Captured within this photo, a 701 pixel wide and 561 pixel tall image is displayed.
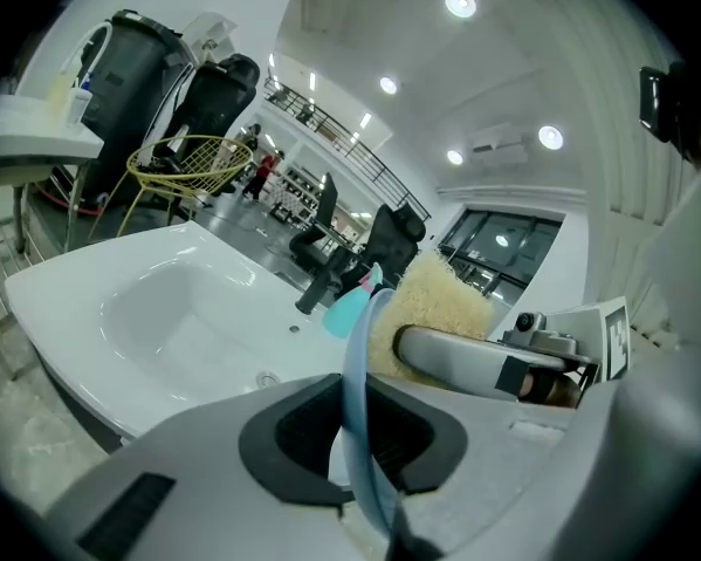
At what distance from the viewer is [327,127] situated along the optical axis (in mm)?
4505

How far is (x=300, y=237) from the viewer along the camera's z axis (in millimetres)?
1187

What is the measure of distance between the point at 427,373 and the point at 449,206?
675.9cm

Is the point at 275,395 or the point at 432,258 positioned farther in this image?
the point at 432,258

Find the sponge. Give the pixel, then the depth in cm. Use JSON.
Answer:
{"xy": [438, 306], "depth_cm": 10.2}

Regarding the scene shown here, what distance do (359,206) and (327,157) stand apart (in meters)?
1.822

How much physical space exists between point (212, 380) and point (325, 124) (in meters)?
6.589

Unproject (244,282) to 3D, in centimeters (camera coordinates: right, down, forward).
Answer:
(-22.6, 0.4, 34.3)

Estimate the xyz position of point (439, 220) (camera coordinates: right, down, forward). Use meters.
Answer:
(2.990, -2.020, 5.480)

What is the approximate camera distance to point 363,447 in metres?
0.070

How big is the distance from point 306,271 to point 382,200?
4.284 m

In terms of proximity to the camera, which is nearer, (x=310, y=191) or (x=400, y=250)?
(x=400, y=250)

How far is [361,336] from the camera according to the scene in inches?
4.19

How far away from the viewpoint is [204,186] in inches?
21.73

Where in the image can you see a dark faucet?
(323, 280)

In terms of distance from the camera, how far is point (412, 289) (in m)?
0.106

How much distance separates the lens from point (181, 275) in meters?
0.241

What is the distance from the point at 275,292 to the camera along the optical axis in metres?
0.390

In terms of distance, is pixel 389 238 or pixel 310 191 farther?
pixel 310 191
